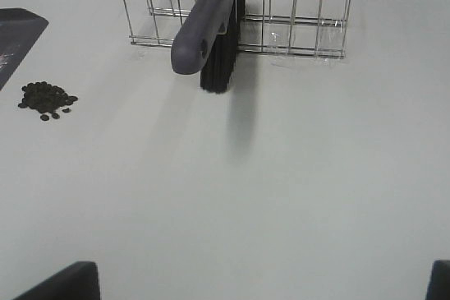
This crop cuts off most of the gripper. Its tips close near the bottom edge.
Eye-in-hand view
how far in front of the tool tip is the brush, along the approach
0.291 m
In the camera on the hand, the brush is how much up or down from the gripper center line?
0.065 m up
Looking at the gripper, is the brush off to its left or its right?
Left
